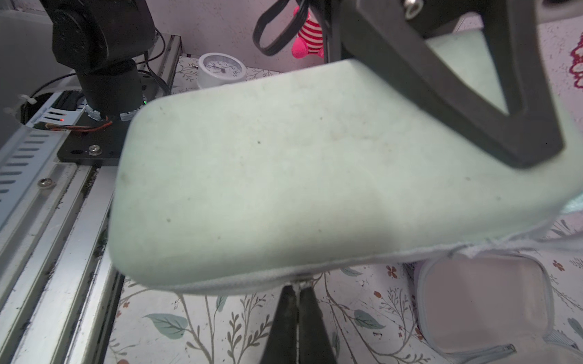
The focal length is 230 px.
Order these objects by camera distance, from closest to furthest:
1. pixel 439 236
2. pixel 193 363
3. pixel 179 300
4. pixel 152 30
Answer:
pixel 439 236 → pixel 193 363 → pixel 179 300 → pixel 152 30

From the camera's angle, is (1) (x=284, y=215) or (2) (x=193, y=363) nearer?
(1) (x=284, y=215)

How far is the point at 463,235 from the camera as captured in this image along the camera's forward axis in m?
0.08

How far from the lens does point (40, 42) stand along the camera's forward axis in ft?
1.29

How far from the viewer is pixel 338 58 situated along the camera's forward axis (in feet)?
0.37

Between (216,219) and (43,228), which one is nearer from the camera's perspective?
(216,219)

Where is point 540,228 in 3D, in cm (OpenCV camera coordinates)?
(8.9, 1.6, 8.0)

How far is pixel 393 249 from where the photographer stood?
80 mm

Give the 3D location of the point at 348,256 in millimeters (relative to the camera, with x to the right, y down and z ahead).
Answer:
(20, 24, 81)

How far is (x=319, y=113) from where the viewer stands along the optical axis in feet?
0.31

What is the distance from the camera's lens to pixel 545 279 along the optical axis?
265mm

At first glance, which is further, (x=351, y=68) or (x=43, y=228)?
(x=43, y=228)

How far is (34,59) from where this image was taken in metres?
0.36

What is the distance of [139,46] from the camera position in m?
0.25

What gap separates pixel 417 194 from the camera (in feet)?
0.26

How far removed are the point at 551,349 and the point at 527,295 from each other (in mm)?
48

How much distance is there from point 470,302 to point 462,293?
0.01 meters

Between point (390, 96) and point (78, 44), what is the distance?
11.69 inches

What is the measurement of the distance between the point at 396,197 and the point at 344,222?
0.064ft

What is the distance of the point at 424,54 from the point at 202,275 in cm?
10.7

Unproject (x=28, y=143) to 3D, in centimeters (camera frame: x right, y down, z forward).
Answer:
(-29.7, -4.1, 26.6)

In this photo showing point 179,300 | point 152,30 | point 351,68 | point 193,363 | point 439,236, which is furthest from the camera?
point 152,30

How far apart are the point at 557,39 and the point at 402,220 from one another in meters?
0.71
